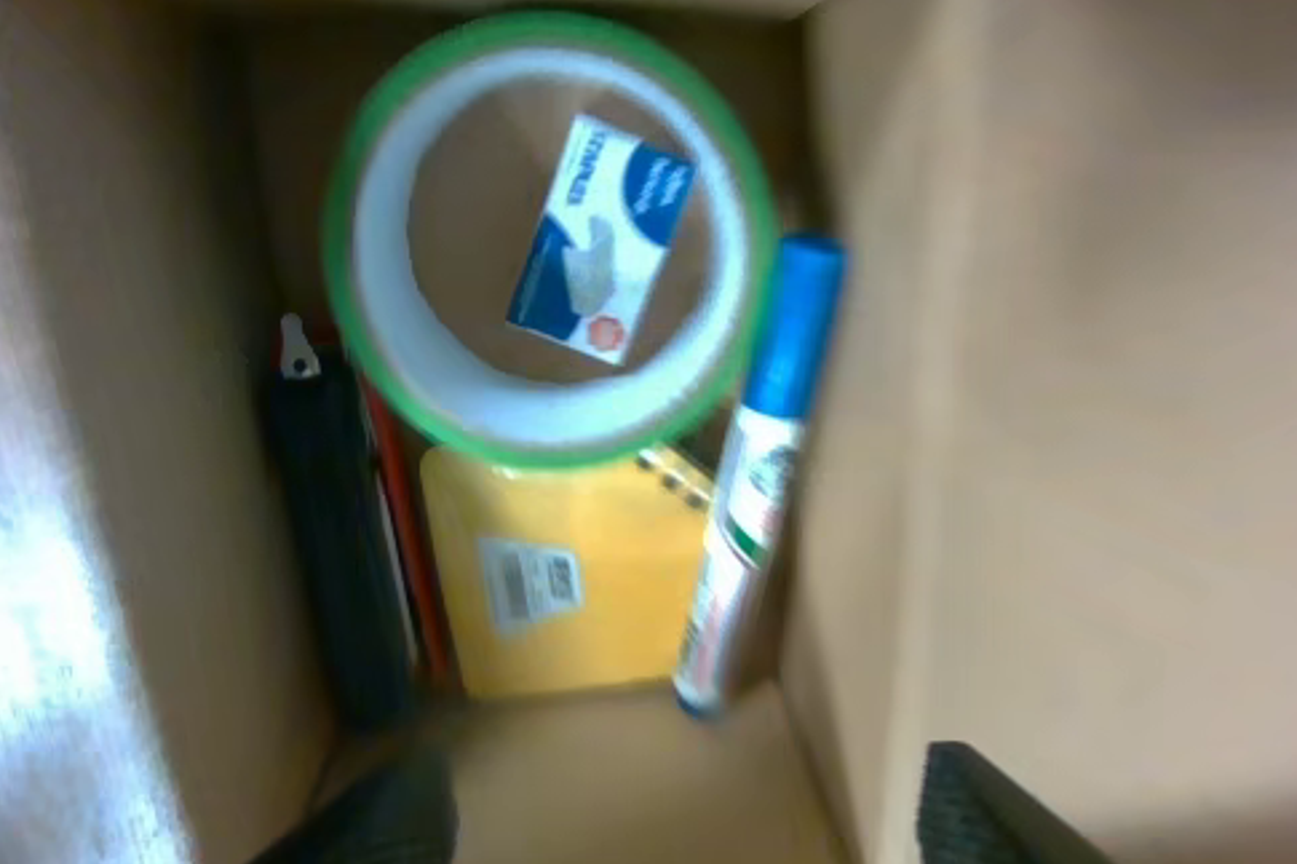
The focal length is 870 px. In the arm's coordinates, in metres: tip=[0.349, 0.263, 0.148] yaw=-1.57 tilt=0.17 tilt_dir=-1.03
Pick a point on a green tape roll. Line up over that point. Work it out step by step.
Green tape roll: at (517, 421)
Spot straight below the gripper: (625, 463)
Offset right in the image ≈ -0.024 m
Offset up in the image ≈ 0.007 m
Image right, in the arm's axes = (cos(yaw), sin(yaw)) = (cos(-1.57), sin(-1.57)) = (0.001, -1.000)
Image up, in the arm's axes = (-sin(yaw), cos(yaw)) = (1.000, 0.001)
Move = offset right × image right + offset up × image up = -0.024 × (0.001, -1.000) + 0.007 × (1.000, 0.001) = (0.007, 0.024) m
New position = tip + move = (0.349, 0.263) + (0.007, 0.024) = (0.356, 0.287) m
Distance to move = √(0.007² + 0.024²) = 0.025 m
Already lined up (within 0.02 m)? 0.025 ≥ 0.02, so no
